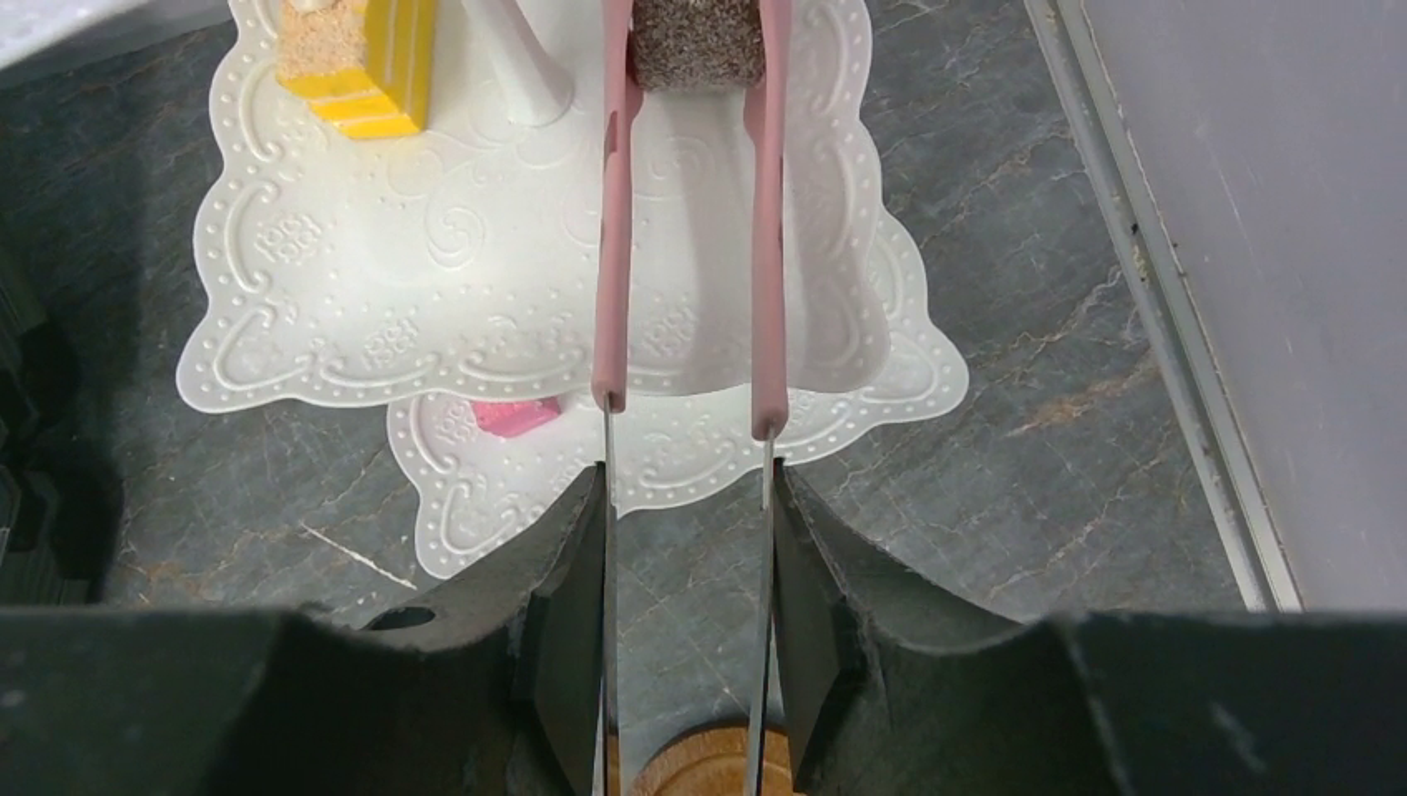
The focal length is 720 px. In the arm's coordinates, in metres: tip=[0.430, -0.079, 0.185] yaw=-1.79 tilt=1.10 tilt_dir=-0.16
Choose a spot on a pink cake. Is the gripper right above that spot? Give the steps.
Pink cake: at (505, 418)
Spot straight below the gripper: (744, 518)
Offset right in the image ≈ -0.100 m
Offset up in the image ≈ 0.042 m
Image right, in the arm's axes = (cos(yaw), sin(yaw)) = (cos(-1.79), sin(-1.79)) = (-0.217, -0.976)
Image up, in the arm's axes = (-sin(yaw), cos(yaw)) = (0.976, -0.217)
Move = offset right × image right + offset up × image up = -0.100 × (-0.217, -0.976) + 0.042 × (0.976, -0.217) = (0.063, 0.088) m
Target = tip + move = (0.430, -0.079) + (0.063, 0.088) = (0.493, 0.009) m
Length of the move = √(0.063² + 0.088²) = 0.108 m
Lined up (within 0.02 m)? 0.108 ≥ 0.02, so no
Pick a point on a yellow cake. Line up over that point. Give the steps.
Yellow cake: at (354, 45)
Spot straight below the gripper: (744, 518)
Offset right in the image ≈ -0.093 m
Offset up in the image ≈ 0.121 m
Image right, in the arm's axes = (cos(yaw), sin(yaw)) = (cos(-1.79), sin(-1.79)) = (-0.217, -0.976)
Image up, in the arm's axes = (-sin(yaw), cos(yaw)) = (0.976, -0.217)
Move = offset right × image right + offset up × image up = -0.093 × (-0.217, -0.976) + 0.121 × (0.976, -0.217) = (0.138, 0.065) m
Target = tip + move = (0.430, -0.079) + (0.138, 0.065) = (0.568, -0.014) m
Length of the move = √(0.138² + 0.065²) = 0.153 m
Lined up to begin with (within 0.02 m)? 0.153 ≥ 0.02, so no
